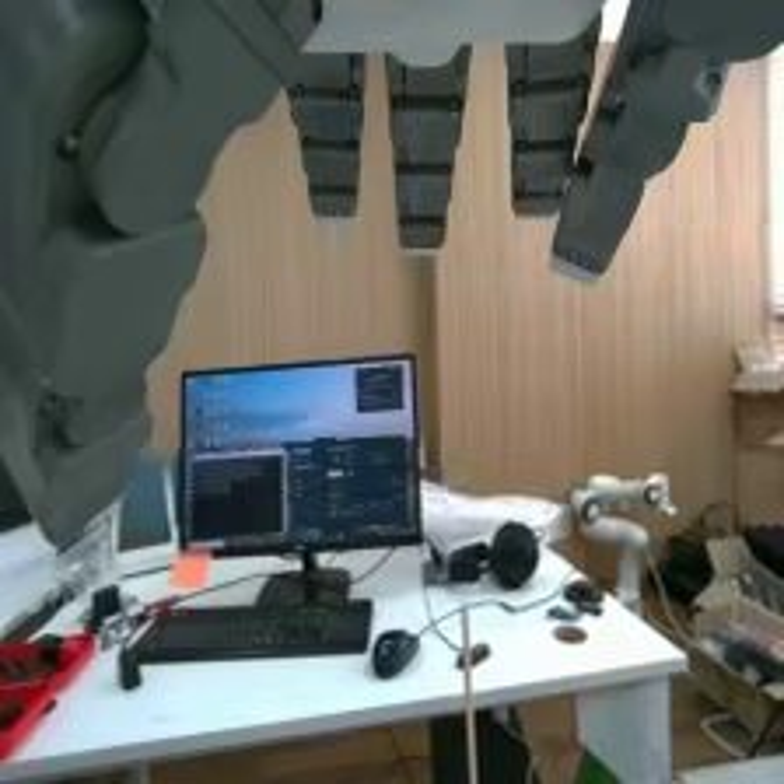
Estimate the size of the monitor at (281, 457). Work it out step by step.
Real span ≈ 53.4 cm
Edge pixels: (183, 462), (417, 451)
Apparent span = sqrt((417 - 183)^2 + (462 - 451)^2) = 234 px
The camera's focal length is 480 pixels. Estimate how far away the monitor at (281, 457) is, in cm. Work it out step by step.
Distance = focal length * real span / apparent span = 480 * 53.4 / 234 = 109.5 cm
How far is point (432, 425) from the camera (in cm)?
279.1
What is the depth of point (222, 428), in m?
1.097
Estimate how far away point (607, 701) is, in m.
0.783
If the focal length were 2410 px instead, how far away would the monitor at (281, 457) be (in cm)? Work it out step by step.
Distance = focal length * real span / apparent span = 2410 * 53.4 / 234 = 550.0 cm
